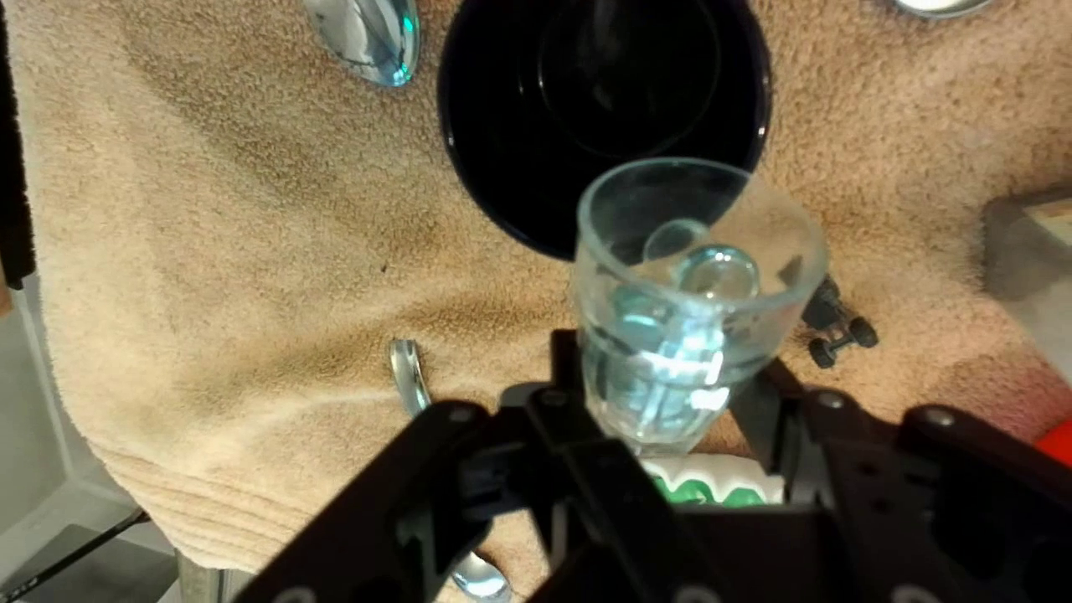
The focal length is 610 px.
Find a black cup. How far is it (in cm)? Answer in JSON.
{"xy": [494, 126], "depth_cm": 19.1}
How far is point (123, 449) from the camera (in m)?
0.419
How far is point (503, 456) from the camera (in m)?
0.116
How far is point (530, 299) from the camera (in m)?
0.288
